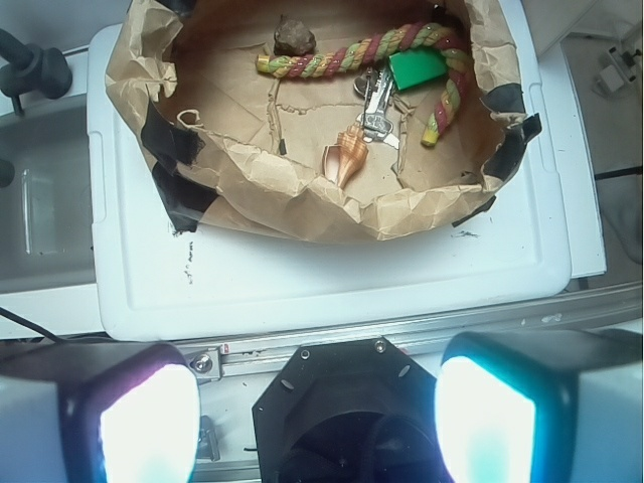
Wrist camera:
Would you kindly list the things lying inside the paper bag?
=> A rope, a shell, keys, a green block and a brown rock-like lump
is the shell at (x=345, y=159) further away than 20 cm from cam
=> yes
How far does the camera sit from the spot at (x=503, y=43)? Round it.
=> It's roughly 19 cm from the lens.
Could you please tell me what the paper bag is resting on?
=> A white plastic lid or tray
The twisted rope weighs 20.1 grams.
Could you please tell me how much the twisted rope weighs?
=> The twisted rope weighs 20.1 grams.
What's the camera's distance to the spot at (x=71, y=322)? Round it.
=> That's 30 cm.
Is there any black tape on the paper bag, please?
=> Yes, there is black tape on the paper bag.
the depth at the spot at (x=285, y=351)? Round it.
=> It's roughly 29 cm from the lens.
